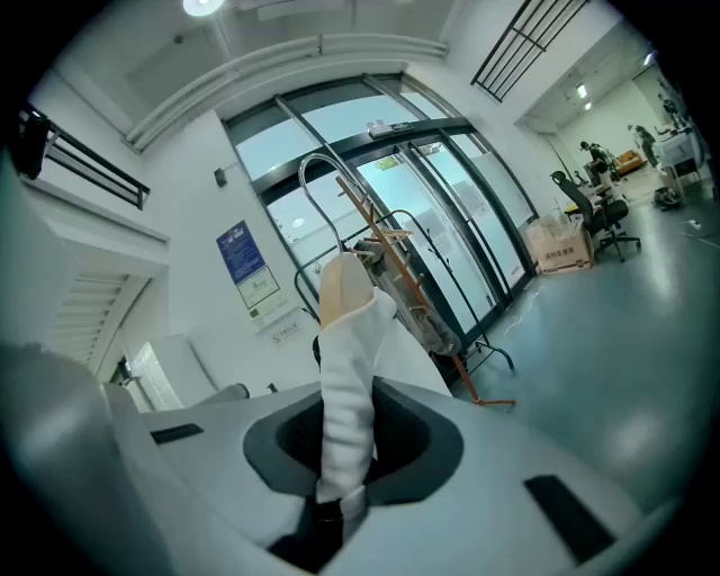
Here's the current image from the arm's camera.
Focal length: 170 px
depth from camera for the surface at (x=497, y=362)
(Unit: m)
Approx. 1.23 meters
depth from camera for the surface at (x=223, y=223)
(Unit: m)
Approx. 1.16 meters
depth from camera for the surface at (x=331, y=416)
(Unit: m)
Approx. 0.08 meters
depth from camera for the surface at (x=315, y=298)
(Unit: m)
Approx. 1.44 meters
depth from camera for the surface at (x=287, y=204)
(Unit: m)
Approx. 1.62 meters
